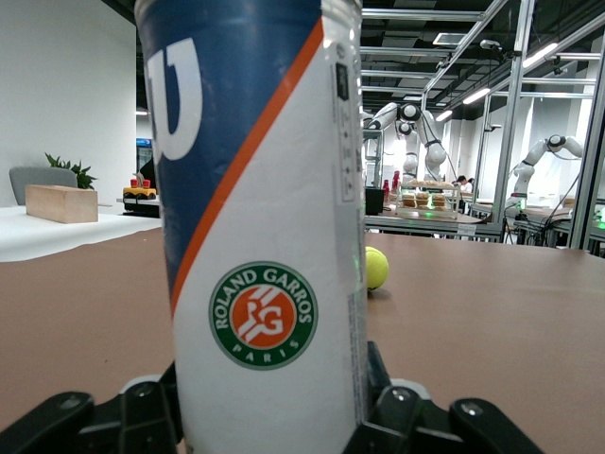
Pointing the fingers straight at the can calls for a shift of 0.1 centimetres to the left and 7.2 centimetres up.
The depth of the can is 9.2 centimetres.
